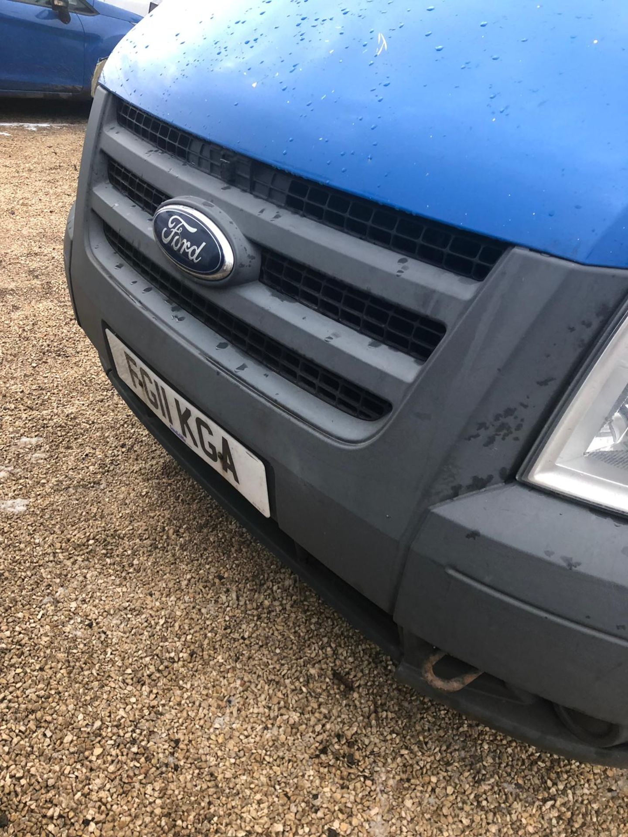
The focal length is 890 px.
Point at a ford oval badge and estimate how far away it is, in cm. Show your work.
Position in the image: (192, 242)
Edge pixels: (157, 209), (229, 273)
Apparent span = √((229 − 157)² + (273 − 209)²) = 96 px
Real span ≈ 14.0 cm
Distance = focal length × real span / apparent span = 890 × 14.0 / 96 = 129.8 cm
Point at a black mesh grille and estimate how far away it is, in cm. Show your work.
Position in the image: (322, 199)
Edge pixels: (117, 115), (492, 266)
Apparent span = √((492 − 117)² + (266 − 115)²) = 404 px
Real span ≈ 54.0 cm
Distance = focal length × real span / apparent span = 890 × 54.0 / 404 = 119.0 cm
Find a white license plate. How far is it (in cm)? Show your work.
Position in the image: (193, 427)
Edge pixels: (106, 333), (269, 507)
Apparent span = √((269 − 106)² + (507 − 333)²) = 238 px
Real span ≈ 38.4 cm
Distance = focal length × real span / apparent span = 890 × 38.4 / 238 = 143.6 cm
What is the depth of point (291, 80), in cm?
123.8
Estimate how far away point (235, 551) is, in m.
1.800
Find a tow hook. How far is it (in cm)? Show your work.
Position in the image: (444, 680)
Edge pixels: (421, 666), (471, 682)
Apparent span = √((471 − 421)² + (682 − 666)²) = 52 px
Real span ≈ 7.4 cm
Distance = focal length × real span / apparent span = 890 × 7.4 / 52 = 126.7 cm
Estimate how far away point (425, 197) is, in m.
1.088
